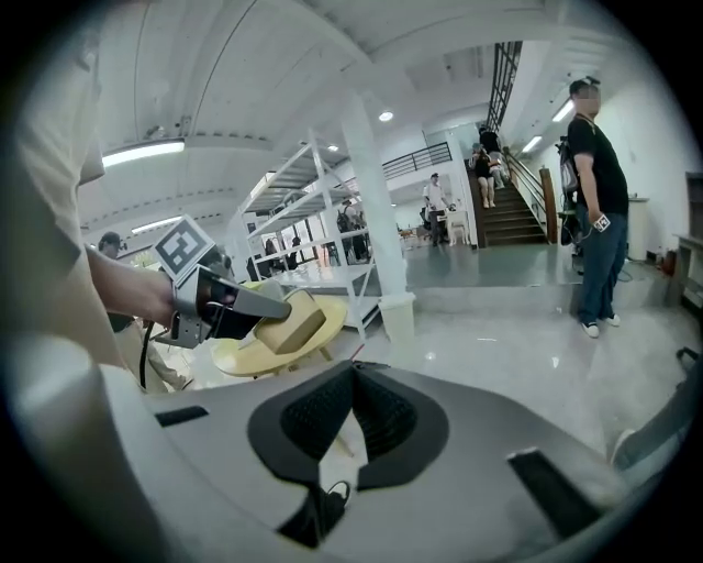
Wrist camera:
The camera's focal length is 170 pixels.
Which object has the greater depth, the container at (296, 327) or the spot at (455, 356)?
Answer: the spot at (455, 356)
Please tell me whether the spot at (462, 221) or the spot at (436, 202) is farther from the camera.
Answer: the spot at (436, 202)
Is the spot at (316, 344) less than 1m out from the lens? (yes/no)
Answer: yes
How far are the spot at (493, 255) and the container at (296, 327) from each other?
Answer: 2.87m
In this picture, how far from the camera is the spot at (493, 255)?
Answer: 2.03m
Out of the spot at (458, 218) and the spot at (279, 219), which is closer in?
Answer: the spot at (279, 219)
